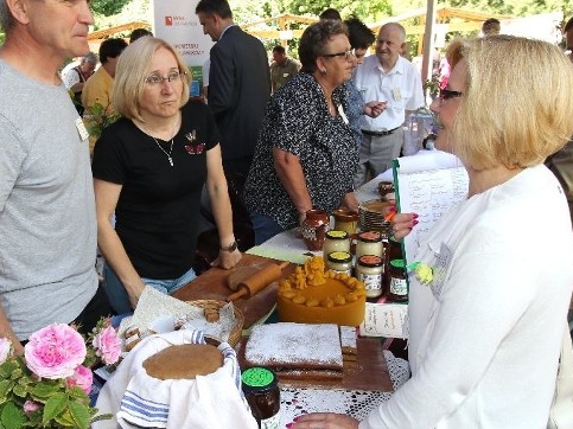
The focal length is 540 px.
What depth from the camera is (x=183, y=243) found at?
2442mm

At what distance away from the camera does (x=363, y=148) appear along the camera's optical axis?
5767 millimetres

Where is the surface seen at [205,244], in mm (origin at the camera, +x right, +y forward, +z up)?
(-462, 3039, -172)

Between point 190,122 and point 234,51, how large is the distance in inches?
104

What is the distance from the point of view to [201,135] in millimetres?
2443

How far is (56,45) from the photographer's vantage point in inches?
57.6

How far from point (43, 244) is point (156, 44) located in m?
1.05

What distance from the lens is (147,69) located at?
2.14 m

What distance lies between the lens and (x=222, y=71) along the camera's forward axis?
15.8ft

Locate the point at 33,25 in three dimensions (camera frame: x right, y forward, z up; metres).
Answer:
(-0.68, 1.41, 0.51)

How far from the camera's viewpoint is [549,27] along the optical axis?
14246mm

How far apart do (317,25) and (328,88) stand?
0.34m

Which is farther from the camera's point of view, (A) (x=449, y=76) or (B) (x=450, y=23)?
(B) (x=450, y=23)

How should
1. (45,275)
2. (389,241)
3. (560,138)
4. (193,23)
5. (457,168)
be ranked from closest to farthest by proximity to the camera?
(560,138)
(45,275)
(457,168)
(389,241)
(193,23)

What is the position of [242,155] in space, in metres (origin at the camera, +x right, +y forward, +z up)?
(-0.42, 5.04, 0.54)

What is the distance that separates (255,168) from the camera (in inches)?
126

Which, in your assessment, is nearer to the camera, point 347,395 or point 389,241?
point 347,395

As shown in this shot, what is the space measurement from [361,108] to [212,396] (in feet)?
9.20

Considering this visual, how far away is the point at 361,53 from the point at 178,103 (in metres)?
4.04

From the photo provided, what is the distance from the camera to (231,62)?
190 inches

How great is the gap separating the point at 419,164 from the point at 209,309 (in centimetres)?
93

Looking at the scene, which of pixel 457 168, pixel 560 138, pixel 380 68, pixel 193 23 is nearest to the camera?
pixel 560 138

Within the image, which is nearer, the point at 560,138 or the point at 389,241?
the point at 560,138
